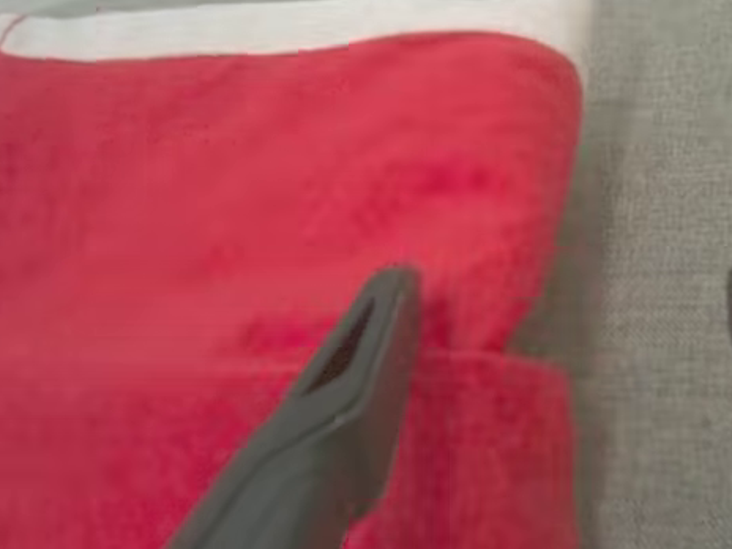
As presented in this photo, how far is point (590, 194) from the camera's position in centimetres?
15.5

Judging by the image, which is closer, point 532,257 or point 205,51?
point 532,257

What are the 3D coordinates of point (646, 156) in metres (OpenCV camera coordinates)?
(0.057, -0.024, 0.153)

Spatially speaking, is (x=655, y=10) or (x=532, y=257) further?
(x=655, y=10)

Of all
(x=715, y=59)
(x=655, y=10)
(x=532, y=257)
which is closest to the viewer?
(x=532, y=257)

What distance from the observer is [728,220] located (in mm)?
132

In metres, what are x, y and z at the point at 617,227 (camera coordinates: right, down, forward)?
(0.048, -0.009, 0.146)

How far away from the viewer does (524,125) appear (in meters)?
0.126

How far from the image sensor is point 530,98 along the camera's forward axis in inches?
5.06

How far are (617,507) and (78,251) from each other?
108 mm

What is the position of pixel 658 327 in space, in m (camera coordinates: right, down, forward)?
(0.049, 0.010, 0.128)

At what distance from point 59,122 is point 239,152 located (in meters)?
0.043

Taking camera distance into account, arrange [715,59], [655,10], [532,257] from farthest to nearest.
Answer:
[655,10]
[715,59]
[532,257]

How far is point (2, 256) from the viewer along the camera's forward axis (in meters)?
0.170

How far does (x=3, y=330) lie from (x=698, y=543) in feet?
0.408

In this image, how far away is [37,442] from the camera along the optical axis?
0.471 ft

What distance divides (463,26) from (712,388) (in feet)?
0.256

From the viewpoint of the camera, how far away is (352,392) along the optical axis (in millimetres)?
86

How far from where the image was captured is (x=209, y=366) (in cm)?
13.2

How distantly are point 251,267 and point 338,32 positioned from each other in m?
0.049

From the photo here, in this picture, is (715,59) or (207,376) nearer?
(207,376)

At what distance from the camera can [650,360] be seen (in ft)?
0.410

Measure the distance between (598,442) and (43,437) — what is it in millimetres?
88
